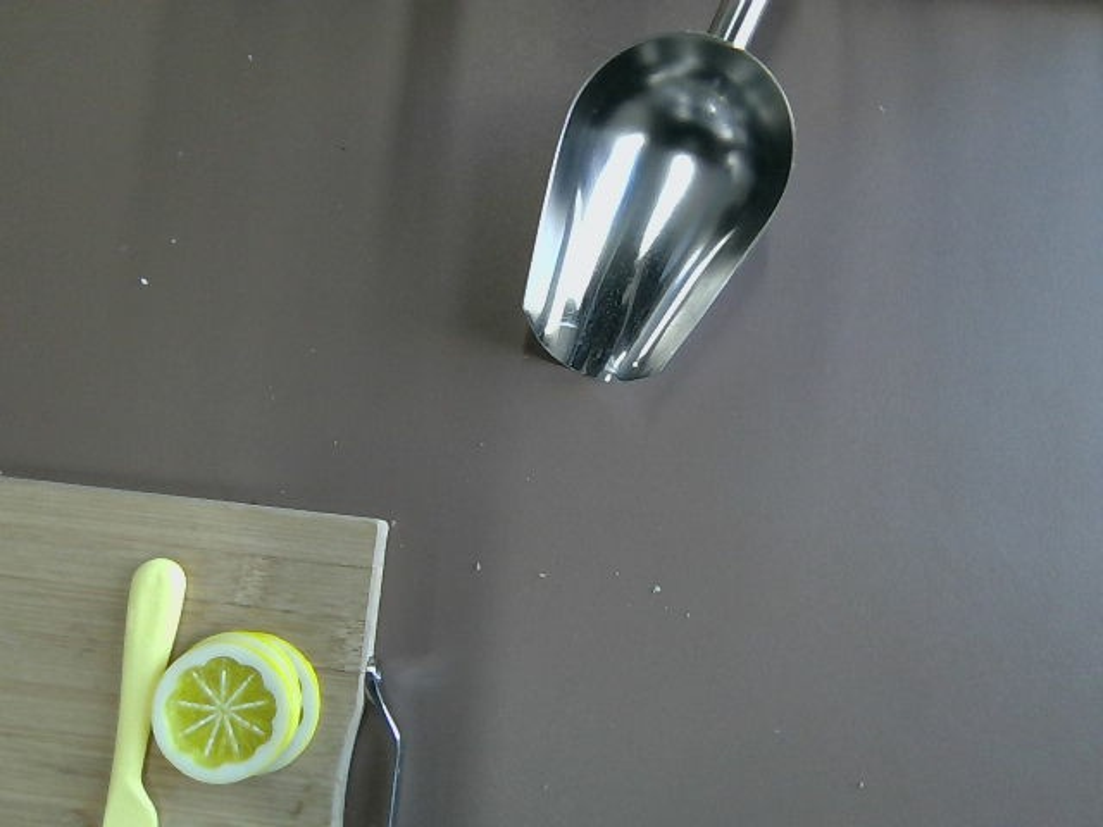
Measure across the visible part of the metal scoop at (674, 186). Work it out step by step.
Real size ≈ 9.3 cm
Edge pixels: (558, 148), (769, 218)
Apparent size = √((769 − 558)² + (218 − 148)²) = 222 px
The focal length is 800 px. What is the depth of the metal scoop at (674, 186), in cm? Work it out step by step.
Depth = focal length × real size / apparent size = 800 × 9.3 / 222 = 33.5 cm
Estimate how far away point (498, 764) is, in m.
0.35
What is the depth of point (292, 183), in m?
0.37
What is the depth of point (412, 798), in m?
0.35
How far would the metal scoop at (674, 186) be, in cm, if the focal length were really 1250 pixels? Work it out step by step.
Depth = focal length × real size / apparent size = 1250 × 9.3 / 222 = 52.4 cm
